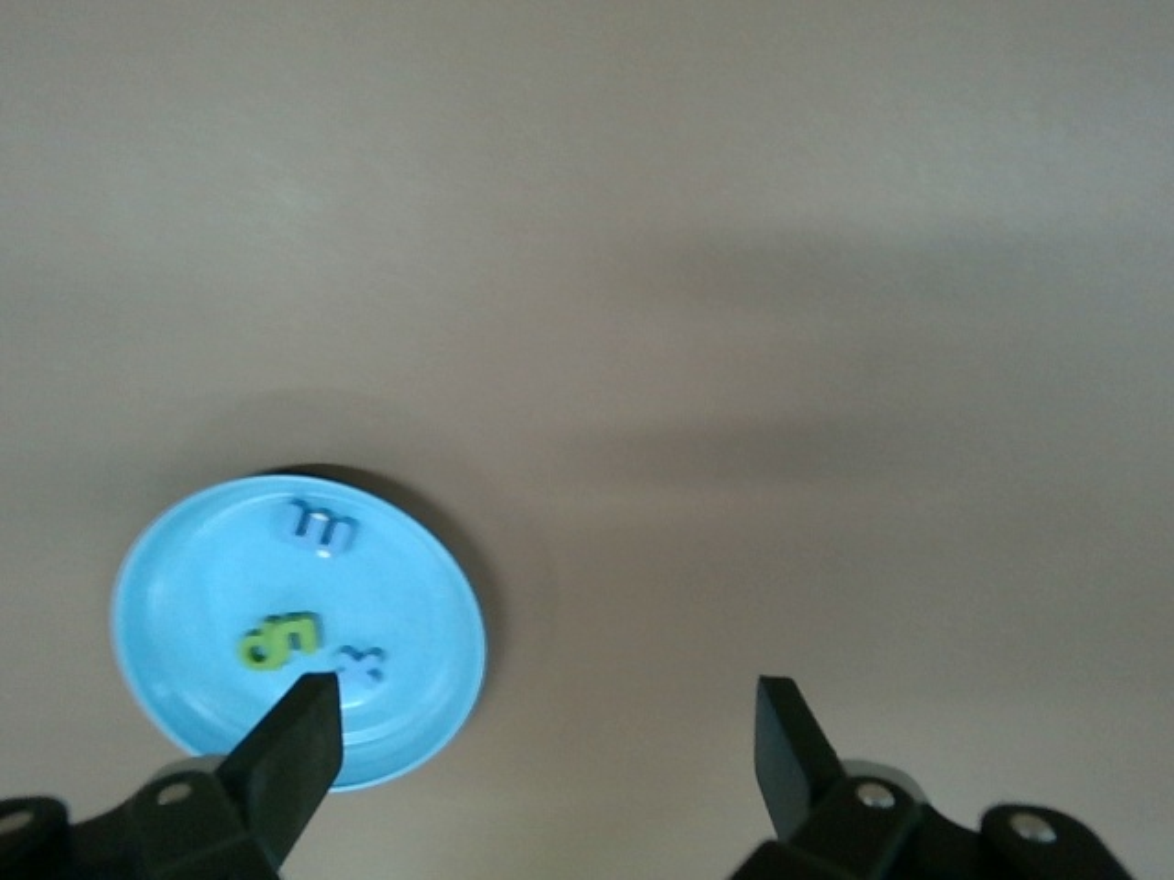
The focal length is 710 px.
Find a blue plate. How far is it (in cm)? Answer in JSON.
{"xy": [270, 578], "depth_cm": 39.9}
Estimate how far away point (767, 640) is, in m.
0.430
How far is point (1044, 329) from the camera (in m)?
0.381
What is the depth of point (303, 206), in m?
0.345
